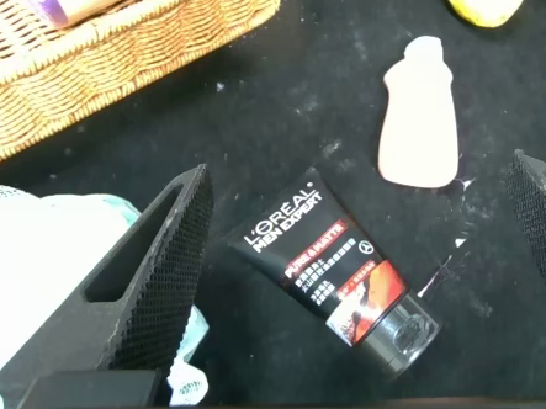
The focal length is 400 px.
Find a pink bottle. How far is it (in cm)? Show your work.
Location: (422, 113)
Opposite edges: (386, 112), (455, 112)
Apparent size = 455 - 386 = 69 px
Actual size ~ 5.0 cm
Depth = focal length * actual size / apparent size = 400 * 5.0 / 69 = 29.0 cm
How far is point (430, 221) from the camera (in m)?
0.282
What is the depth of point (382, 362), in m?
0.208
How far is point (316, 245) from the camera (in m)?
0.236
